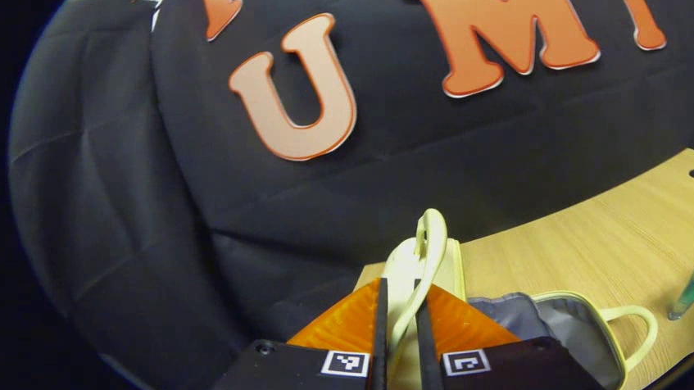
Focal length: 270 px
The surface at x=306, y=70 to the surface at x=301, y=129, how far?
6.1 inches
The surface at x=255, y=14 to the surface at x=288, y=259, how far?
31.4 inches
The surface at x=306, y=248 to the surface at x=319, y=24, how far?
26.7 inches
